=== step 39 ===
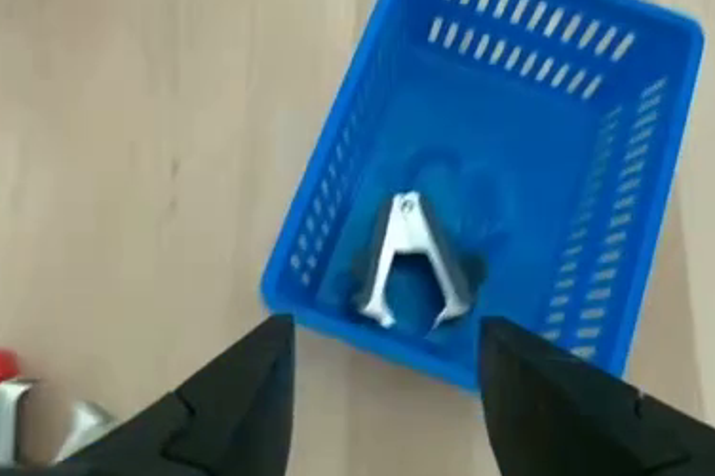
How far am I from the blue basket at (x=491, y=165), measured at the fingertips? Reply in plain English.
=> From the fingertips, the distance to the blue basket at (x=491, y=165) comes to 17.0cm.
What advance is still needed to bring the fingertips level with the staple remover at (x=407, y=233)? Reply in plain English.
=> Counting only the direction the gripper points, the staple remover at (x=407, y=233) is ahead of the jaw tips by 13.0cm.
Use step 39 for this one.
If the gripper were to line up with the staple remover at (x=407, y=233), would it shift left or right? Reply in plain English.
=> With respect to the fingers, the staple remover at (x=407, y=233) is located on the right.
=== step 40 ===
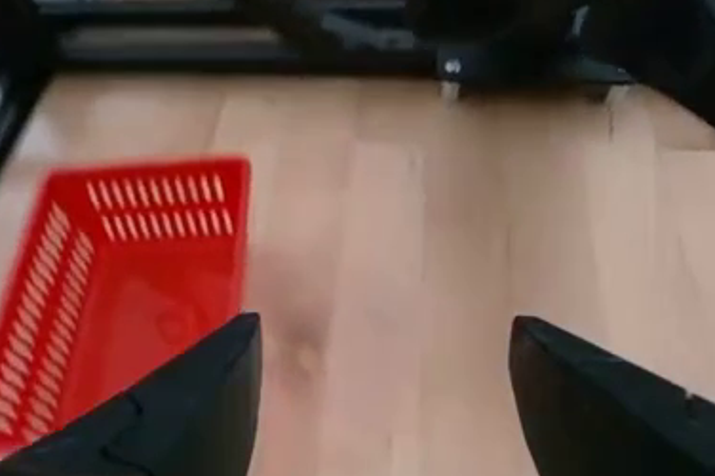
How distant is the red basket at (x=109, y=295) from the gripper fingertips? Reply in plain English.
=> The red basket at (x=109, y=295) sits 27.5cm from the gripper's fingertips.
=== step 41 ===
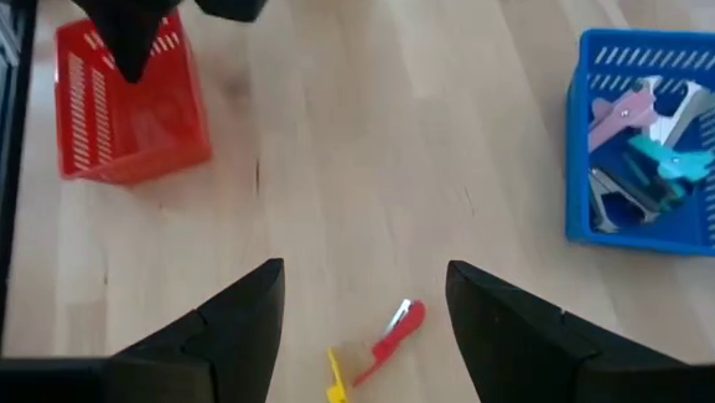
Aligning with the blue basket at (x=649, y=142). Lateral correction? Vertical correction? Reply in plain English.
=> The end effector points straight at the blue basket at (x=649, y=142) after shifting 21.5cm right and 0.2cm up.
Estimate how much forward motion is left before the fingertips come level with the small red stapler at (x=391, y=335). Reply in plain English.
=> Along the gripper's pointing direction, the small red stapler at (x=391, y=335) lies ahead of the fingertips by 13.6cm.
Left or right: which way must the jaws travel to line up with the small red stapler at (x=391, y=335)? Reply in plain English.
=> The lateral correction needed for the small red stapler at (x=391, y=335) is to the right.
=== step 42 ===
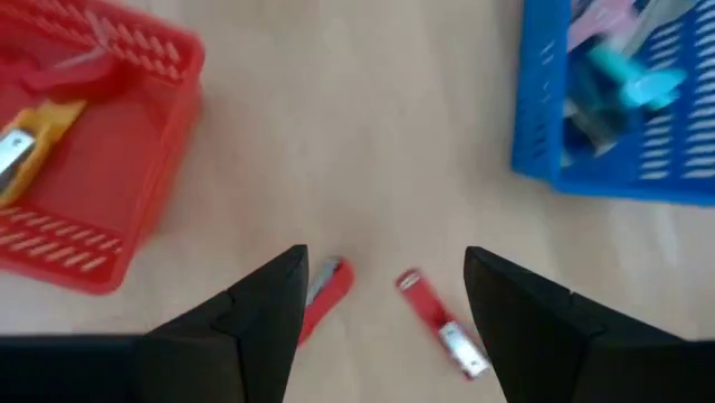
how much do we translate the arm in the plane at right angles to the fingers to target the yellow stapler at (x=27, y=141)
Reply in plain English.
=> You point straight at the yellow stapler at (x=27, y=141) after moving 17.0cm left and 2.2cm up.
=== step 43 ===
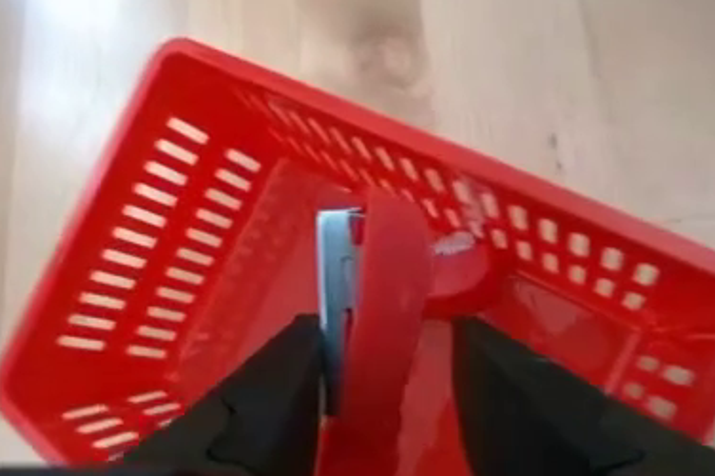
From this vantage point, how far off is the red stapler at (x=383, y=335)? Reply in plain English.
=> The camera is separated from the red stapler at (x=383, y=335) by 8.7cm.
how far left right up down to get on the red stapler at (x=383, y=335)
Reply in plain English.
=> Relative to where the gripper currently aims, the red stapler at (x=383, y=335) lies 0.4cm left and 1.2cm up.
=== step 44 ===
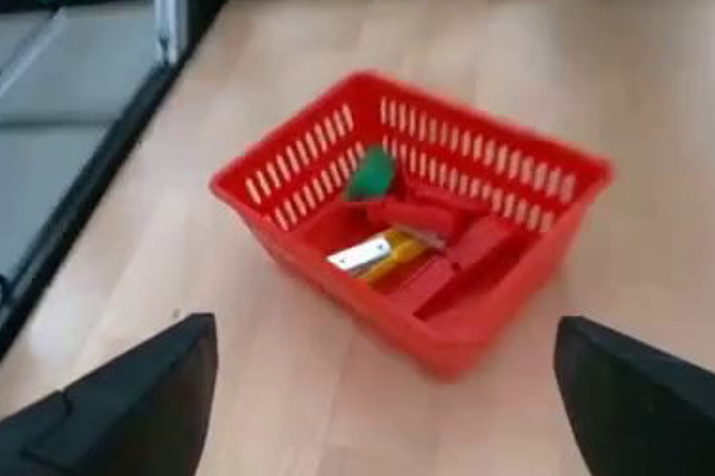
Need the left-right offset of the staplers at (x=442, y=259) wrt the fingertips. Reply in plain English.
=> Relative to the jaws, the side-to-side position of the staplers at (x=442, y=259) is 4.2cm right.
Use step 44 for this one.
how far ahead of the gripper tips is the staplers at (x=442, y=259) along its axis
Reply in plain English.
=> Depth-wise, along the approach, the staplers at (x=442, y=259) lie in front of the fingers by 18.8cm.
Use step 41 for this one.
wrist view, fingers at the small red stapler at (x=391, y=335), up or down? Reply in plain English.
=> In the camera picture, the jaws need to travel toward the small red stapler at (x=391, y=335) by going down.
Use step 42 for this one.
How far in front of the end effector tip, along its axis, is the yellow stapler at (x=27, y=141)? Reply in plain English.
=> The forward distance from the fingertips along the tool axis to the yellow stapler at (x=27, y=141) is 7.7cm.
